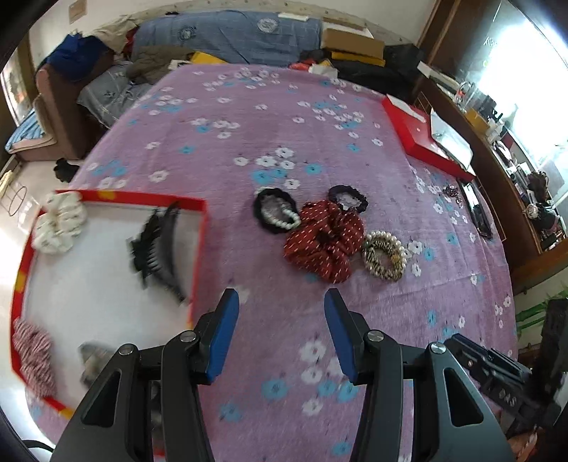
Is it the purple flower-print cloth @ x=249, y=124 or the surface at x=311, y=109 that's farther from the camera? surface at x=311, y=109
Which of these two is further from the camera: the surface at x=123, y=286, the surface at x=344, y=158? surface at x=344, y=158
distance from the purple flower-print cloth @ x=249, y=124 to the surface at x=123, y=286? Report lengths in inches. Digits only. 12.1
If I'm looking through this camera, how far away is the surface at x=341, y=386? Report lengths in inches. Digits only. 7.1
5 inches: is the surface at x=300, y=219 farther than that from the camera? yes
What is the distance between the camera and the surface at x=233, y=401? Report lengths in inches. Digits only. 6.3
Distance between the surface at x=311, y=109 and the surface at x=104, y=267 please
Report lengths in inches. Digits only. 17.6
The surface at x=104, y=267 is how far from the camera? Report lengths in inches. Digits only. 7.0
